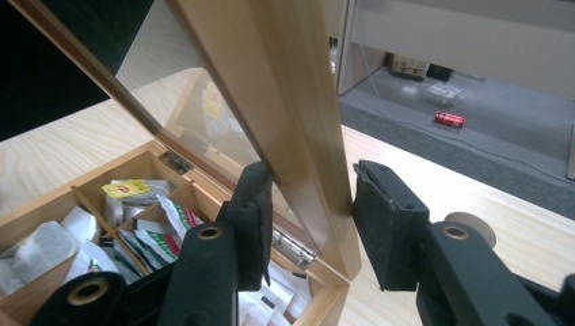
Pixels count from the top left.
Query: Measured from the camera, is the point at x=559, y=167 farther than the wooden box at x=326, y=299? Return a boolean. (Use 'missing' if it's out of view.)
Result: True
